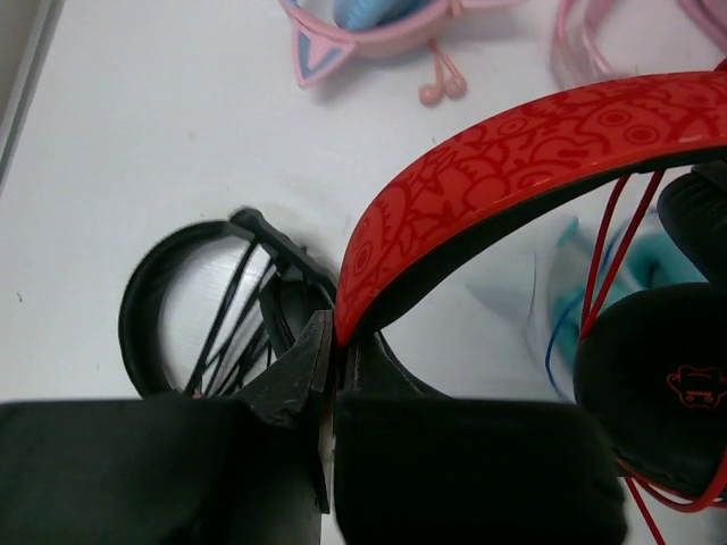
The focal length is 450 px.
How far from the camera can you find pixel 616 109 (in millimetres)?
91

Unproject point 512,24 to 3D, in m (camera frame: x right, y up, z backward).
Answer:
(0.120, 0.203, -0.355)

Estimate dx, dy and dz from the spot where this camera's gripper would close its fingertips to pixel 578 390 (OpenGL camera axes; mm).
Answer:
(94, -30, -32)

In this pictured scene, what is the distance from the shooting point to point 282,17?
37.5 centimetres

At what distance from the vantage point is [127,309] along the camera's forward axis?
33.0 cm

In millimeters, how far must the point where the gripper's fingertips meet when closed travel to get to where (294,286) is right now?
152

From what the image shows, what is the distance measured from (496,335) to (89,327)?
332 mm

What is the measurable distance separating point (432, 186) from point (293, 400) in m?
0.06

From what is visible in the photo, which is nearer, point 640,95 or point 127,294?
point 640,95

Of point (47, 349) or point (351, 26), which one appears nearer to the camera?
point (351, 26)

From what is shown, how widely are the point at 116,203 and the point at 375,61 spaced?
0.25 meters

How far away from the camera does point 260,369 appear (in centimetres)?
35.0

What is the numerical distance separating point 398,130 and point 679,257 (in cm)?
21.5

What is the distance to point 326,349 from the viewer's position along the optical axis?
0.360 ft

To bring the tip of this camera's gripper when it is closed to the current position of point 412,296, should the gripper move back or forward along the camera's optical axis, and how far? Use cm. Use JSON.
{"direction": "back", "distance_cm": 3.4}

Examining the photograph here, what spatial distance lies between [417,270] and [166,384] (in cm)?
29.8

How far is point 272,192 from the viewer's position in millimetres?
364

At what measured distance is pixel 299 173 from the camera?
0.36 metres

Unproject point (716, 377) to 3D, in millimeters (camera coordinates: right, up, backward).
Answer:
(127, -36, -159)

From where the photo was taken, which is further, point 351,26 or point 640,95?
point 351,26

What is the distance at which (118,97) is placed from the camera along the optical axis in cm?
38.4

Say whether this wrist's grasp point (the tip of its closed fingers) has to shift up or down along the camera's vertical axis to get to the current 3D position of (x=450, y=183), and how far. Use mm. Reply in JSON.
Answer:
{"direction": "up", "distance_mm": 37}

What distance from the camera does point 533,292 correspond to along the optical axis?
0.29 metres

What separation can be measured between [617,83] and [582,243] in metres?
0.21

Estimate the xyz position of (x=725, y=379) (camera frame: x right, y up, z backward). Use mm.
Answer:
(129, -37, -157)

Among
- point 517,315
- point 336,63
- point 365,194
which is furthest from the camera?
point 365,194

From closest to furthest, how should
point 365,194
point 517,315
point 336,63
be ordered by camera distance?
point 517,315
point 336,63
point 365,194
